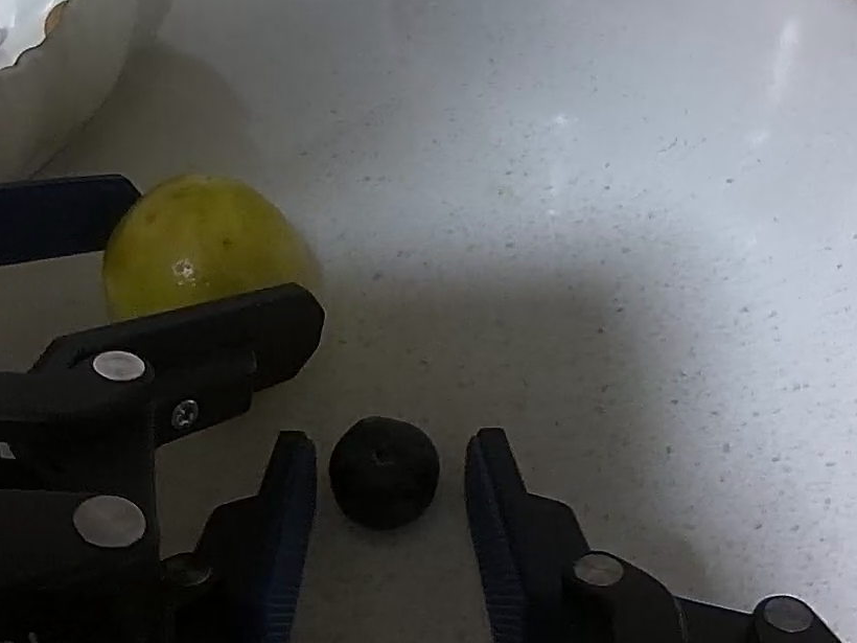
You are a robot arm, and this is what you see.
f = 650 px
Question: Suppose the small dark fruit at column 383, row 468 stays put and the yellow-green round fruit at column 198, row 237 gets nudged away from it. Seen from the camera, does the yellow-green round fruit at column 198, row 237 slide left or right?
Answer: left

Question: Where, left or right, would the yellow-green round fruit at column 198, row 237 be in a top-bottom flipped copy of the picture?
Answer: left

